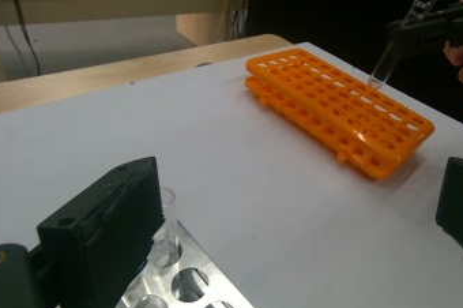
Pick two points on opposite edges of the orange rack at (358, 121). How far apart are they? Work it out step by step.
True span ≈ 24.4 cm
Edge pixels: (247, 61), (410, 155)
Apparent span = sqrt((410 - 247)^2 + (155 - 61)^2) = 188 px
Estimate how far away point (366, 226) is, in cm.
29.7
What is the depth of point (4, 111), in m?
0.348
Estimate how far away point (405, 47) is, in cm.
24.2
